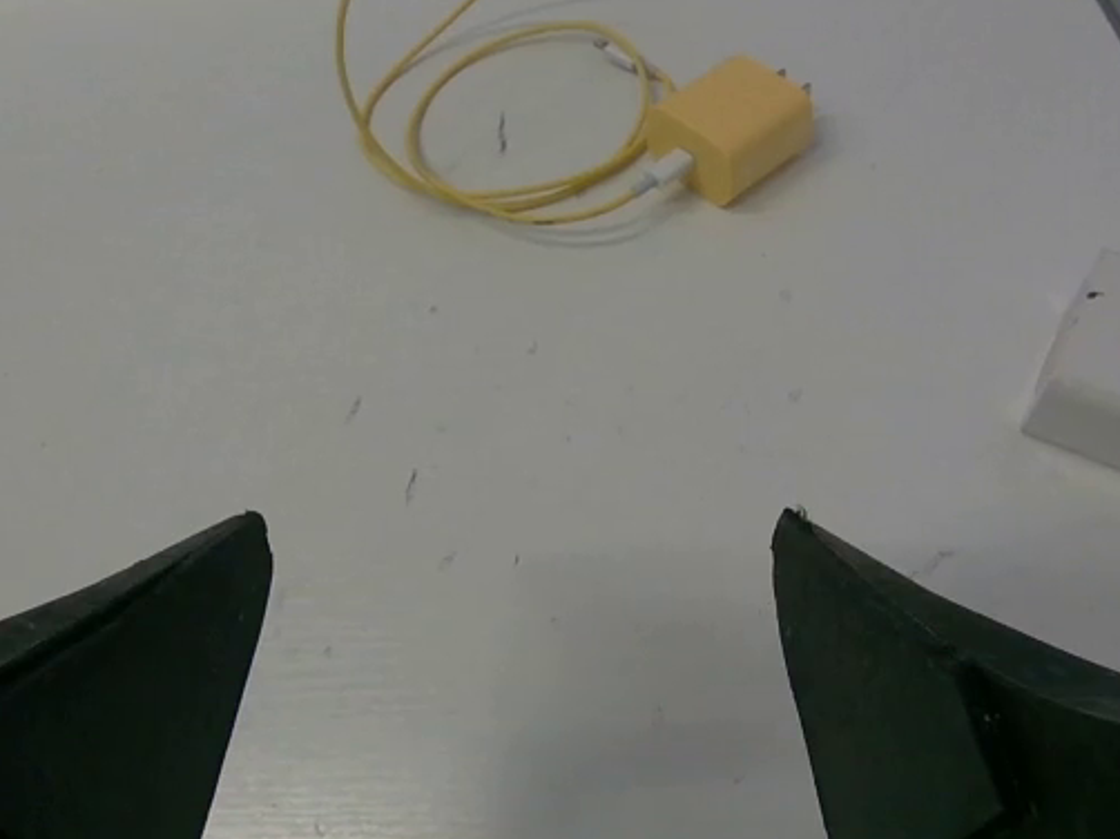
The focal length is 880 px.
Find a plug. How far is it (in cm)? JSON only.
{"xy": [744, 121], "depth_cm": 30.0}
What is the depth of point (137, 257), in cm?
34.3
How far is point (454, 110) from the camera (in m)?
0.366
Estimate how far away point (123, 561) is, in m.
0.270
